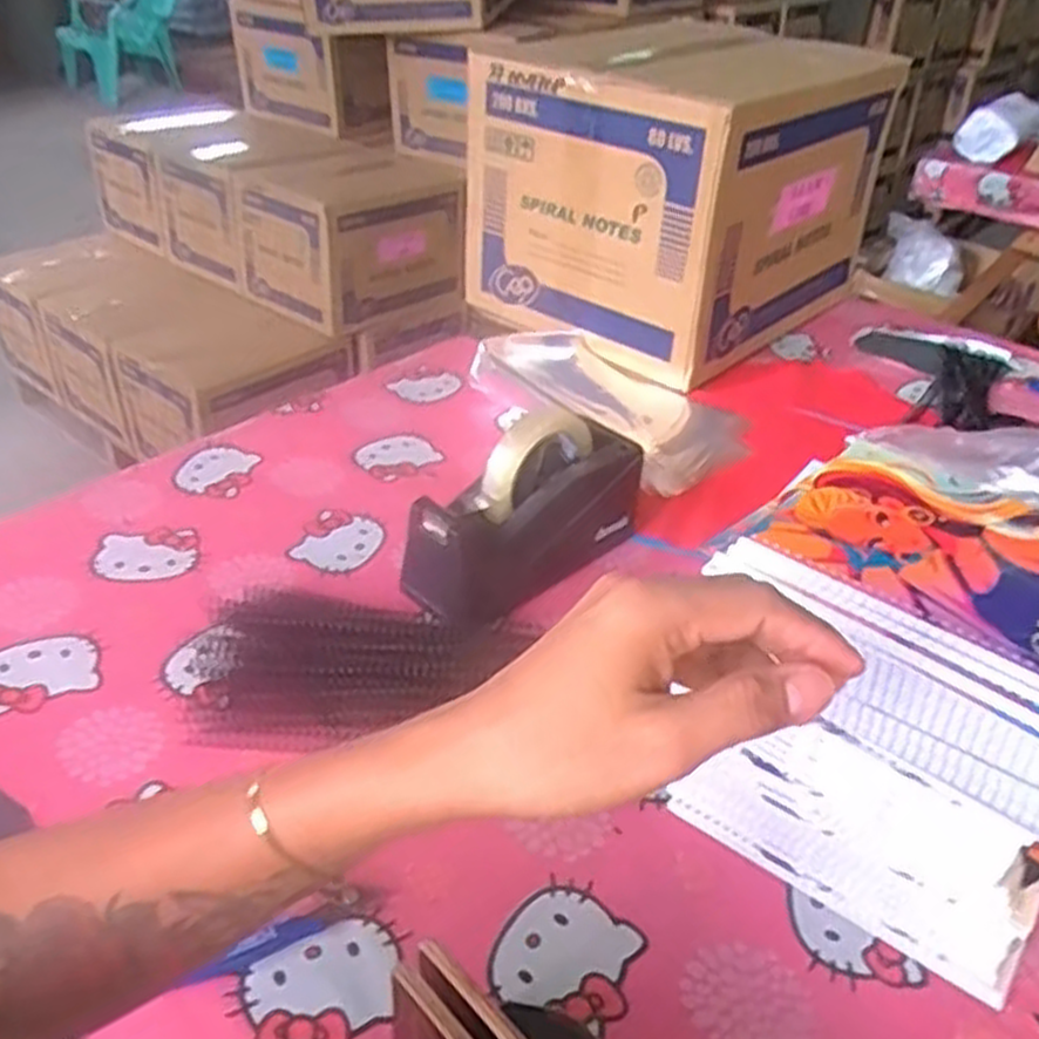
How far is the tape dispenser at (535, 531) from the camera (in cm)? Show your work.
Opposite edges: (412, 601), (628, 439)
True span ≈ 20.7 cm
Apparent span = √((628 - 412)² + (601 - 439)²) = 270 px
Focal length ≈ 940 px
Distance from the camera = focal length · true span / apparent span = 940 · 20.7 / 270 = 72.1 cm
